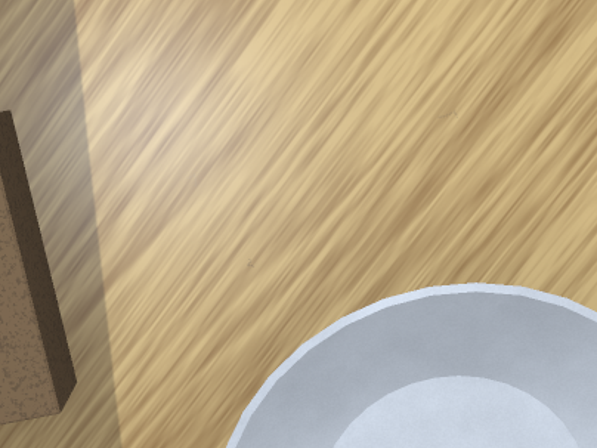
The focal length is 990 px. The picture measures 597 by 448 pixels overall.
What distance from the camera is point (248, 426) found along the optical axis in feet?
1.09

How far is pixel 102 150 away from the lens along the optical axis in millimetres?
340

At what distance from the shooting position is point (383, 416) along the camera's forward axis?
356 millimetres

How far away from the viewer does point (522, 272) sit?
35.4cm

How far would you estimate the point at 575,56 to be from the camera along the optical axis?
343mm

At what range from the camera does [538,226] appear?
0.35 meters

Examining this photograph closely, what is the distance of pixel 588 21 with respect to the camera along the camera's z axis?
13.42 inches
